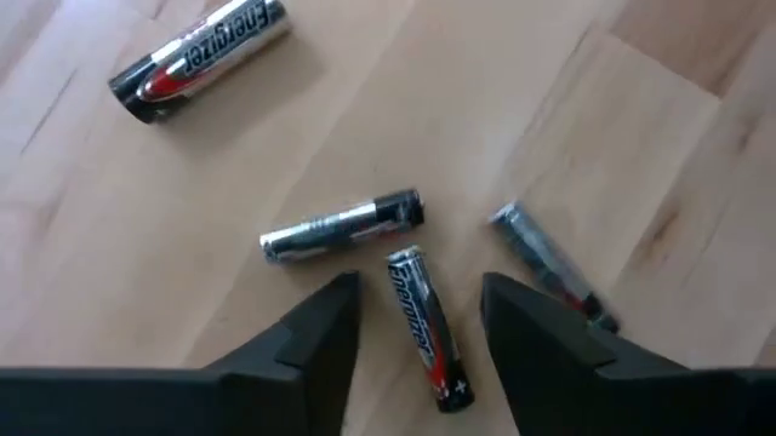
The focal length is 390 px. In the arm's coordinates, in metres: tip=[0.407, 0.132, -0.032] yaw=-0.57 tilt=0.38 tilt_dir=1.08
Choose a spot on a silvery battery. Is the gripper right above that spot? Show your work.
Silvery battery: pixel (389, 213)
Going straight down, the gripper lands at: (426, 289)
Gap right in the picture ≈ -0.009 m
Gap up in the picture ≈ 0.019 m
Picture right, in the arm's axes = (cos(yaw), sin(yaw)) = (cos(-0.57), sin(-0.57)) = (0.842, -0.540)
Picture up, in the arm's axes = (-sin(yaw), cos(yaw)) = (0.540, 0.842)
Move = gap right · picture right + gap up · picture up = -0.009 · (0.842, -0.540) + 0.019 · (0.540, 0.842) = (0.003, 0.021) m
New position = tip + move = (0.407, 0.132) + (0.003, 0.021) = (0.410, 0.153) m
Distance to move = √(0.003² + 0.021²) = 0.021 m
Lined up (within 0.02 m)? 0.021 ≥ 0.02, so no
